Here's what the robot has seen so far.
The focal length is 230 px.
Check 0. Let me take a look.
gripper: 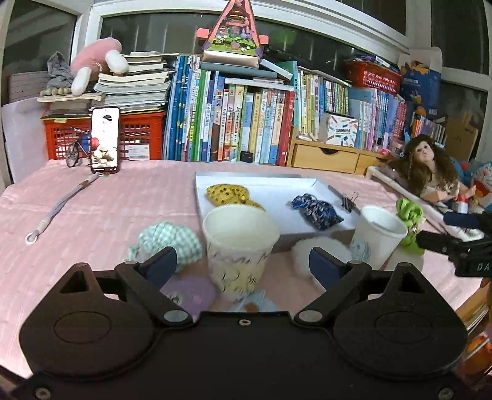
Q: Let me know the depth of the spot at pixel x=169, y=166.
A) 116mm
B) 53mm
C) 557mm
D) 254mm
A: C
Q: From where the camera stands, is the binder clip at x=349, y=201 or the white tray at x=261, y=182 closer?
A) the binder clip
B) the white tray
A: A
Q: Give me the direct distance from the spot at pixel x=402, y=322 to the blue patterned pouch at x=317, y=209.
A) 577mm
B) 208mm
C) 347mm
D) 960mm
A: C
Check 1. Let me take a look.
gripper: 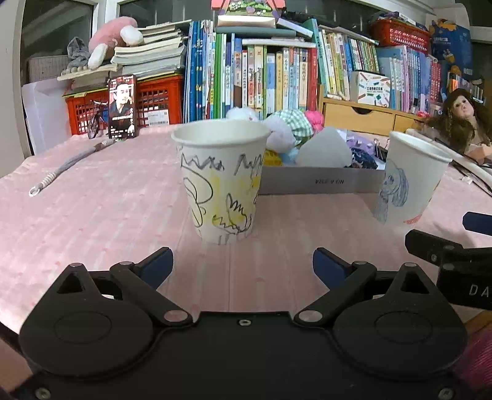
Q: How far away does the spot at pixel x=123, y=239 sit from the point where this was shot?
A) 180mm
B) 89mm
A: A
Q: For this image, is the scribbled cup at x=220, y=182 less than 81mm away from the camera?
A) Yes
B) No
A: B
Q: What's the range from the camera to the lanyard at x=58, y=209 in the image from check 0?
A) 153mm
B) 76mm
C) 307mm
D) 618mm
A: C
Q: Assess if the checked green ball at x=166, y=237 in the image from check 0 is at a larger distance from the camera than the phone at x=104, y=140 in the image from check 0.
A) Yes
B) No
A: B
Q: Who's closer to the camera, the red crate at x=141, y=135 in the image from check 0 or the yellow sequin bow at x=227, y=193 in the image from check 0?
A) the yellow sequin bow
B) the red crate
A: A
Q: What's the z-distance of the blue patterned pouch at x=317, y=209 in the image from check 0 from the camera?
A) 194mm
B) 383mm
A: B
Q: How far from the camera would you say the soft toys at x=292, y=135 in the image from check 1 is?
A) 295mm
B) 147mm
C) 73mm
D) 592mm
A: A
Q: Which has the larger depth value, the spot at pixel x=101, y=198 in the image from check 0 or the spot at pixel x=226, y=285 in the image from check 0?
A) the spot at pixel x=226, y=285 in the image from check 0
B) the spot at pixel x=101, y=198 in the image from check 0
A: B
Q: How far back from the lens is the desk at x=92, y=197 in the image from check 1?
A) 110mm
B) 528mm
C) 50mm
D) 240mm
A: D
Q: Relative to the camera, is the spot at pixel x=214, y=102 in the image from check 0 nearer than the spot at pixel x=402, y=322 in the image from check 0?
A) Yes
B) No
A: B
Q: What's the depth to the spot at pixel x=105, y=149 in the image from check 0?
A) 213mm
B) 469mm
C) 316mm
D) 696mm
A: B
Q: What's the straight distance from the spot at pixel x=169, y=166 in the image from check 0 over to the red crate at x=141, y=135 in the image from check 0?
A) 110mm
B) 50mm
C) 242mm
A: A
